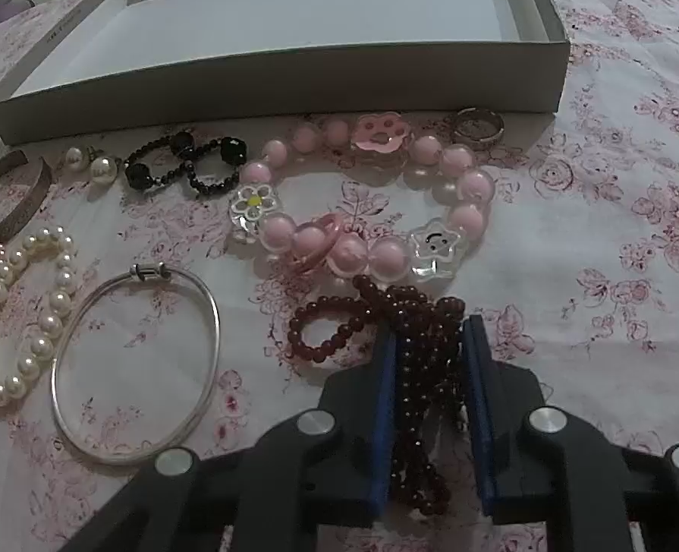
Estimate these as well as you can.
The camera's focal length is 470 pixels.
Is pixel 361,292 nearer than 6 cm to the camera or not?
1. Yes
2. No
2
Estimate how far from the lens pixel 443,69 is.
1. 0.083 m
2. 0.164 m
2
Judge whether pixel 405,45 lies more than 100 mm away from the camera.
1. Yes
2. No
1
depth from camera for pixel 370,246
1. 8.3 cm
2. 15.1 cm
2
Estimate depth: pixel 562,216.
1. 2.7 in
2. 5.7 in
2
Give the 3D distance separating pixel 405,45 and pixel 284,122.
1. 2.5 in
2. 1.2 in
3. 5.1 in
1
